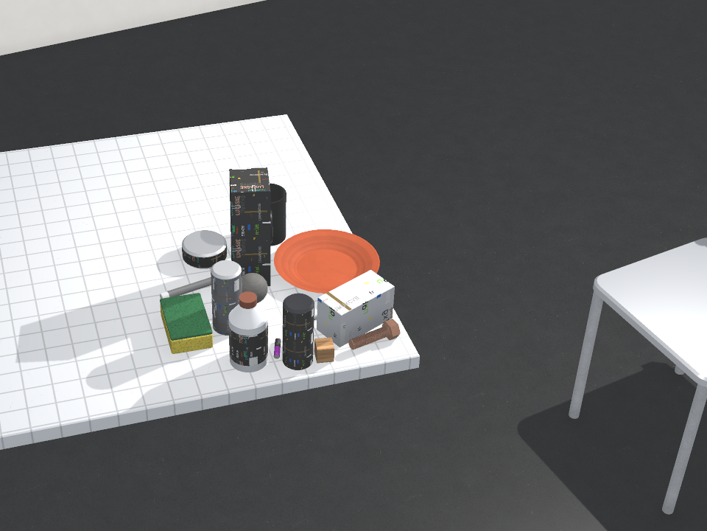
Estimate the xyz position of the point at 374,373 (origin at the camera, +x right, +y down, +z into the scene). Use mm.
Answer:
(37, 189, 2158)

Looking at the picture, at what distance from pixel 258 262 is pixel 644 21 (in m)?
3.483

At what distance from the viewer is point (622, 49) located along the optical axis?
5.067 m

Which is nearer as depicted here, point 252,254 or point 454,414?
point 252,254

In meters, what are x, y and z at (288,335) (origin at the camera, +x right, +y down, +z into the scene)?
(-0.110, 0.119, 2.079)

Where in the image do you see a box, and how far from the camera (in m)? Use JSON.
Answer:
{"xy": [355, 307], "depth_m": 2.149}

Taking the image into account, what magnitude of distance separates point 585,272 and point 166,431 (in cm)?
142.6

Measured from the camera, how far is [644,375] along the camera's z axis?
3489 millimetres

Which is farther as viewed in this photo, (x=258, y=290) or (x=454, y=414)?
(x=454, y=414)

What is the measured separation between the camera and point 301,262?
2361mm

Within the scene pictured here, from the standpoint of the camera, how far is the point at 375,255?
235.9cm

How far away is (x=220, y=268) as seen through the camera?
83.66 inches

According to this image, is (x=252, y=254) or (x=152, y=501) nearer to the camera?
(x=252, y=254)

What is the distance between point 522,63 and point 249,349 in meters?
3.124

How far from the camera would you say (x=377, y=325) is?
222.4 centimetres

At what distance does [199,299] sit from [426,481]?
114.5cm

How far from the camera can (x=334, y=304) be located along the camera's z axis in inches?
84.78

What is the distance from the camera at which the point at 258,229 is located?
222.2 cm

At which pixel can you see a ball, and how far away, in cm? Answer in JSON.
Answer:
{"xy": [255, 285], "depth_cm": 222.6}
